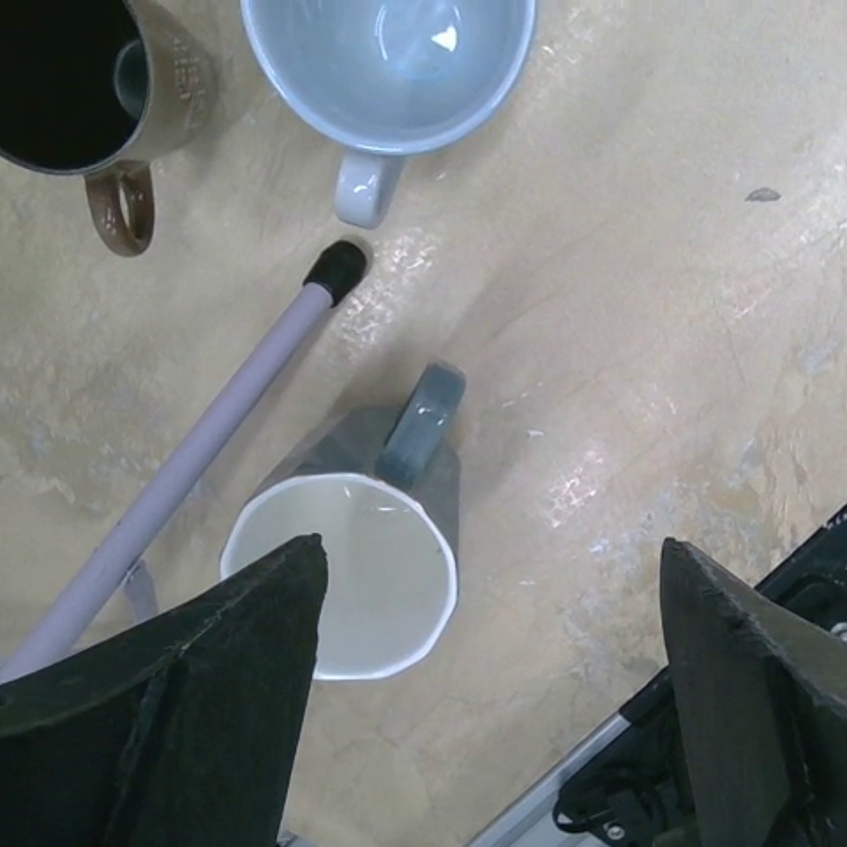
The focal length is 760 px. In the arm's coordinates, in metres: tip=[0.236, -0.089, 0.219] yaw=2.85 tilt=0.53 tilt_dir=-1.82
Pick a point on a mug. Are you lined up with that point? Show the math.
Mug: at (392, 71)
Spot straight below the gripper: (520, 342)
Error right in the picture ≈ -0.049 m
Error up in the picture ≈ 0.111 m
Picture right, in the arm's axes = (cos(yaw), sin(yaw)) = (cos(2.85), sin(2.85)) = (-0.958, 0.287)
Picture up, in the arm's axes = (-sin(yaw), cos(yaw)) = (-0.287, -0.958)
Move = error right × picture right + error up × picture up = -0.049 × (-0.958, 0.287) + 0.111 × (-0.287, -0.958) = (0.015, -0.120) m
Target = tip + move = (0.236, -0.089) + (0.015, -0.120) = (0.251, -0.209) m
Distance to move = √(0.015² + (-0.120)²) = 0.121 m
Lined up (within 0.02 m)? 0.121 ≥ 0.02, so no
